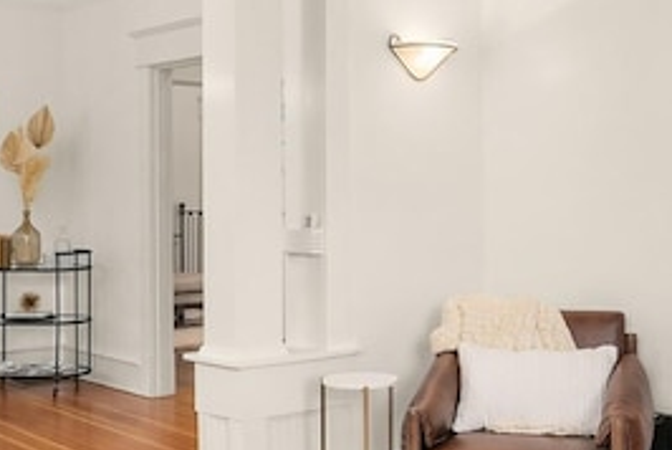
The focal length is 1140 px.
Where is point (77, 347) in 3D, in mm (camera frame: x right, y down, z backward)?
(-1763, 835, -7872)

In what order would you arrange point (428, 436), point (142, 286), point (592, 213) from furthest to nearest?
1. point (142, 286)
2. point (592, 213)
3. point (428, 436)

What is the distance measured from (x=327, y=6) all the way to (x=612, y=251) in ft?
4.88

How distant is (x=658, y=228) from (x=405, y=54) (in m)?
1.22

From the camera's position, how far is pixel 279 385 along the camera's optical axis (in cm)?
429

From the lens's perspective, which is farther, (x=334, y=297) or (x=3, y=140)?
(x=3, y=140)

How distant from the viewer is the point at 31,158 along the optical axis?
303 inches

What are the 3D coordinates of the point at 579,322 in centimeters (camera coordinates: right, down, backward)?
(93, 37, -434)

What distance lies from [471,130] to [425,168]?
32 cm

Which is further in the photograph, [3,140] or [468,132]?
[3,140]

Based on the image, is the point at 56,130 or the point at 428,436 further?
the point at 56,130

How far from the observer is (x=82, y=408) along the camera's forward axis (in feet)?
22.8

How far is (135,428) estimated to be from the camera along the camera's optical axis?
6336mm

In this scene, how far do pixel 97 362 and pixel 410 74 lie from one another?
4.05 metres

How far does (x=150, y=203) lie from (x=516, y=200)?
314 centimetres

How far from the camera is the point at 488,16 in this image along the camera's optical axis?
4.94 metres

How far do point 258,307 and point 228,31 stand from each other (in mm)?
1038

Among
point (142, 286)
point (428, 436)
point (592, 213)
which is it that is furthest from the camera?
point (142, 286)

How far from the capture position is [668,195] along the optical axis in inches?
170

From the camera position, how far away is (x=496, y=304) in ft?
14.6

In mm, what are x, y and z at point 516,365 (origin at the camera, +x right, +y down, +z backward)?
(655, 507, -4117)

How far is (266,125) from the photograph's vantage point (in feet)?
14.2

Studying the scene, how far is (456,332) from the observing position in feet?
14.5
